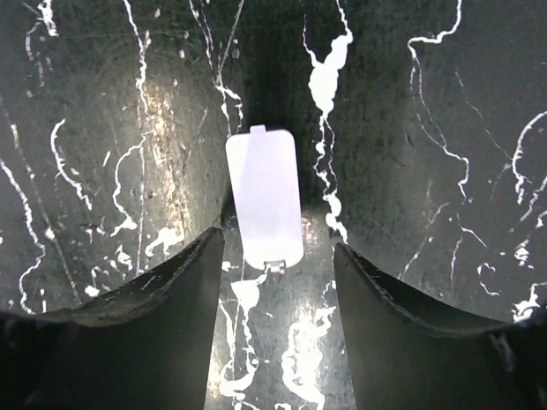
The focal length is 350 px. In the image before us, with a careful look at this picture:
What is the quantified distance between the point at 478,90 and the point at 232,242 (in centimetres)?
11.9

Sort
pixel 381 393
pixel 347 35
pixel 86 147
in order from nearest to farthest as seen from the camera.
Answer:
1. pixel 381 393
2. pixel 347 35
3. pixel 86 147

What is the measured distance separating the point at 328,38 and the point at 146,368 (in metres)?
0.115

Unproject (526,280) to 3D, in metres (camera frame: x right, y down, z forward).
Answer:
(0.126, 0.038, 0.167)

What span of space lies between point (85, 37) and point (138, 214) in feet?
0.238

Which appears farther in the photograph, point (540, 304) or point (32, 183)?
point (540, 304)

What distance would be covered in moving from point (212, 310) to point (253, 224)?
0.042 metres

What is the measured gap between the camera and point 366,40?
122 millimetres

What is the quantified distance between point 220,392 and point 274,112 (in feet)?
0.575

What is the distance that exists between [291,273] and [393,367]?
98 mm

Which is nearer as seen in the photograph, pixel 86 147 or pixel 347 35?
pixel 347 35

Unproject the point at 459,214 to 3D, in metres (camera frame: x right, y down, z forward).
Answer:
(0.083, 0.004, 0.151)

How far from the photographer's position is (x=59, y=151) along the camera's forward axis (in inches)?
5.69

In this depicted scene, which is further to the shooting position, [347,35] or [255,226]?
[255,226]

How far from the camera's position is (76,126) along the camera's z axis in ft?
0.458

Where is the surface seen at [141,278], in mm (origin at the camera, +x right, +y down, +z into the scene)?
(-40, 22, 105)

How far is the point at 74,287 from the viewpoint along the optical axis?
17.8 centimetres

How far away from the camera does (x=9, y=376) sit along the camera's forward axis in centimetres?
3.9

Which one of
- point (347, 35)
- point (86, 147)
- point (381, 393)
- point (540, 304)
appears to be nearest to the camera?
point (381, 393)

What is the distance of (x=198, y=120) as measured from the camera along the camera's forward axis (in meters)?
0.137

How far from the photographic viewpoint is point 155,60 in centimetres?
12.7

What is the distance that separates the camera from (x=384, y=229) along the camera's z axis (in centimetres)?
15.6

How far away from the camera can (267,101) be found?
13.3 centimetres
